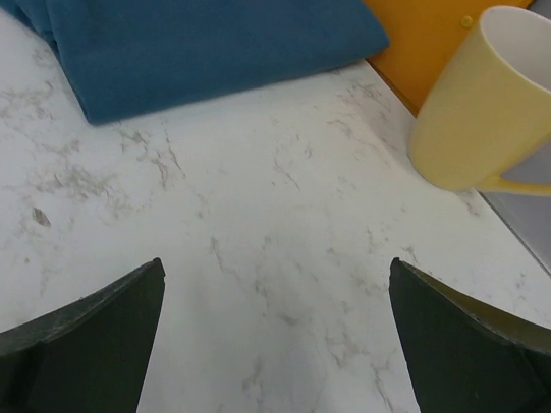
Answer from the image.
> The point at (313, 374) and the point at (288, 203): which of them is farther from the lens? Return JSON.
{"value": "point at (288, 203)"}
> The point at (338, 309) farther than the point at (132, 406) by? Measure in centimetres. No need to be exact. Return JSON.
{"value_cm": 10}
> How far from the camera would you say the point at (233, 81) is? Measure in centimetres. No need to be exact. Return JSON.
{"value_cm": 28}
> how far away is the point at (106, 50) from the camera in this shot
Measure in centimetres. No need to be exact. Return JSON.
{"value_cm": 24}
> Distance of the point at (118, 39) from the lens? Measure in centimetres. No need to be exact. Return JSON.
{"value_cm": 26}
